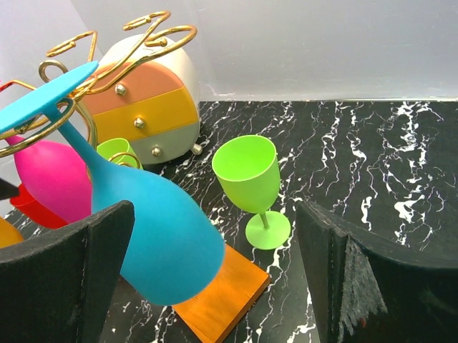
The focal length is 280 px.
| the cream-and-orange drum seen at (150, 110) L-R distance from jaws | 0.14 m left |
| the red cup seen at (24, 201) left/right from fingers | 0.31 m left |
| TCP advance needed to reach the cream-and-orange drum seen at (150, 110) | 0.37 m |
| measured depth of the red cup seen at (24, 201) | 0.44 m |
